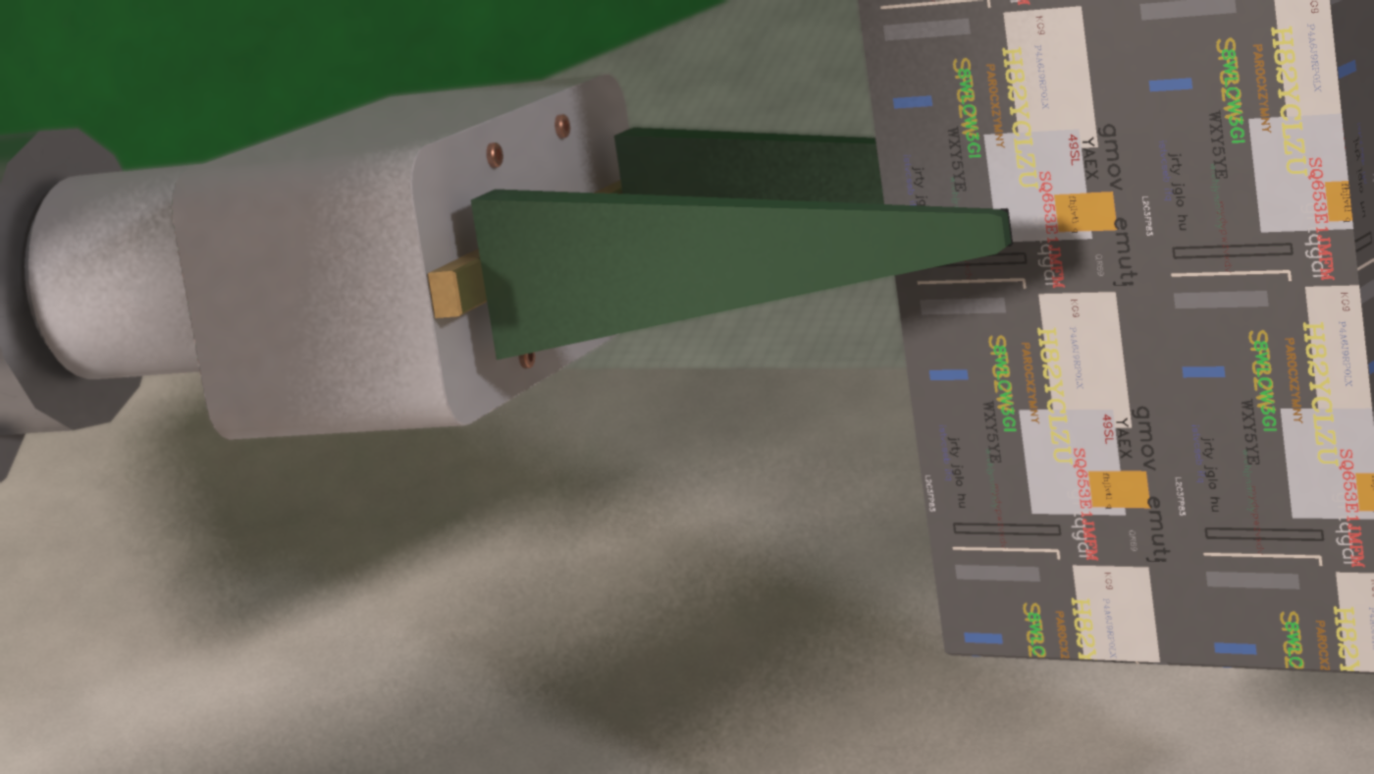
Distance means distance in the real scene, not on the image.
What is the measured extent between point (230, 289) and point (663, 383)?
24.3cm

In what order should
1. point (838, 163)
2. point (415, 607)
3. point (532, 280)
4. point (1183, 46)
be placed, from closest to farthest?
point (1183, 46), point (532, 280), point (838, 163), point (415, 607)

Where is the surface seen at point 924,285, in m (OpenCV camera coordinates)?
(0.046, -0.019, 0.600)

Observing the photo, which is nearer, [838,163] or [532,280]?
[532,280]

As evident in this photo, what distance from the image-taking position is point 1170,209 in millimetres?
568

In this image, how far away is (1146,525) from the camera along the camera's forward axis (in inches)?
23.11

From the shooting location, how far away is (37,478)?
850mm

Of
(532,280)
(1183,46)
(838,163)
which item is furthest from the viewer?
(838,163)

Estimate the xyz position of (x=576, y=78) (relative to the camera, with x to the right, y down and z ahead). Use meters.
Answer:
(-0.024, -0.066, 0.674)

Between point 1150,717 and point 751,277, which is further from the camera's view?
point 1150,717

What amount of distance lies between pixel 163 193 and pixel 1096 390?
0.203m

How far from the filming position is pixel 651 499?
788 millimetres

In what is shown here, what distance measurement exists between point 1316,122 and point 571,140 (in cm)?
17.2

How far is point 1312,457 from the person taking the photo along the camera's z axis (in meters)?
0.565

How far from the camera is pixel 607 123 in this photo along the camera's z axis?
673 mm

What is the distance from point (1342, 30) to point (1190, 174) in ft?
0.124

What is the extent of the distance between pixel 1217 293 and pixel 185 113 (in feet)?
7.586

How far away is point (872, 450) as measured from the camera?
78.9 centimetres

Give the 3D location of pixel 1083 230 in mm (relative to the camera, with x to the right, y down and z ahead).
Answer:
(73, -29, 579)

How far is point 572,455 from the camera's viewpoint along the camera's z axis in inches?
31.97

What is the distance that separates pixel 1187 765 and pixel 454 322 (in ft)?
0.613

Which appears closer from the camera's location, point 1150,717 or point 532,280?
point 532,280

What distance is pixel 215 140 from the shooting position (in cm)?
282.9
